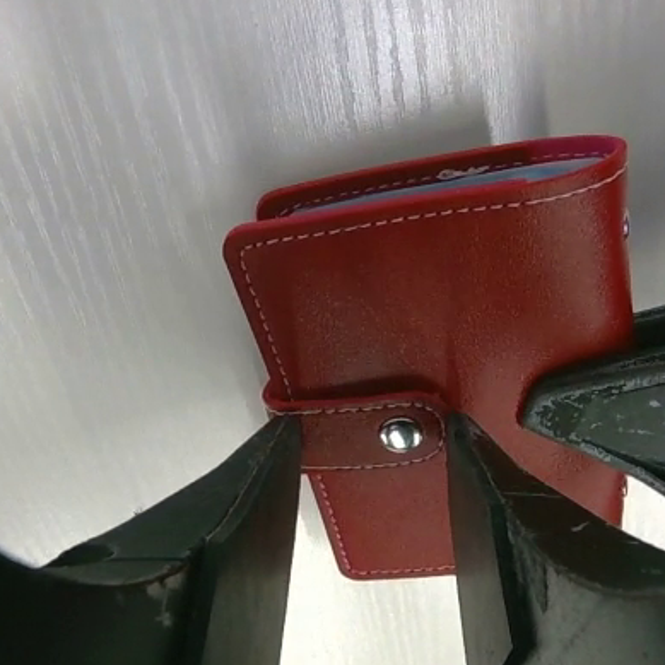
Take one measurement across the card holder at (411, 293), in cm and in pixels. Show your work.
Actual size ≈ 8.2 cm
Edge pixels: (266, 398), (632, 327)
Size in the image = √((632 − 266)² + (398 − 327)²) = 373 px
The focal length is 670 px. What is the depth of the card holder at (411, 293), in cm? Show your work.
Distance from the camera = focal length × actual size ÷ size in the image = 670 × 8.2 ÷ 373 = 14.7 cm
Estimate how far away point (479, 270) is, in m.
0.132
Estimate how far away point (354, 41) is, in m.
0.134
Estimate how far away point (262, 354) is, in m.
0.145
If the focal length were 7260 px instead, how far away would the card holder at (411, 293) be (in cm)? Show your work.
Distance from the camera = focal length × actual size ÷ size in the image = 7260 × 8.2 ÷ 373 = 159.6 cm
